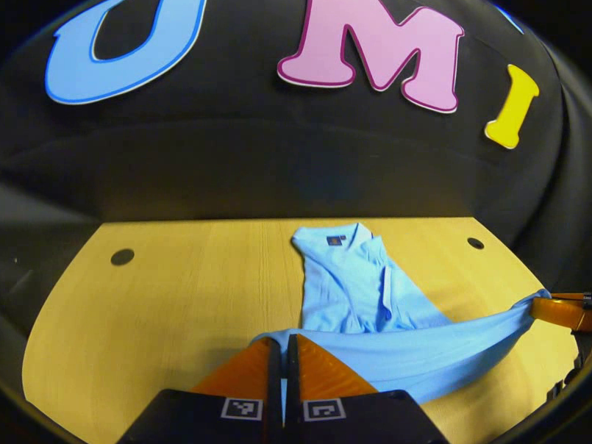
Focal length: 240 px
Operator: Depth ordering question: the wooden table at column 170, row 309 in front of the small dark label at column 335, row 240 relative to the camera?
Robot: Yep
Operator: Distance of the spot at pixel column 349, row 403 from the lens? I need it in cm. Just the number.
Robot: 5.8
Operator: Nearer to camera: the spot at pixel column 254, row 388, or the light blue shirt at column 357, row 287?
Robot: spot at pixel column 254, row 388
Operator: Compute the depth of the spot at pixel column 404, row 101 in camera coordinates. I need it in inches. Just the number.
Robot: 12.9
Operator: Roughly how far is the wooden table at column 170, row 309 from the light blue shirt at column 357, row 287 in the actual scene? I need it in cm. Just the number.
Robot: 29.2
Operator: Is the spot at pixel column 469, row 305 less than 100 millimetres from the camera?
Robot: Nope
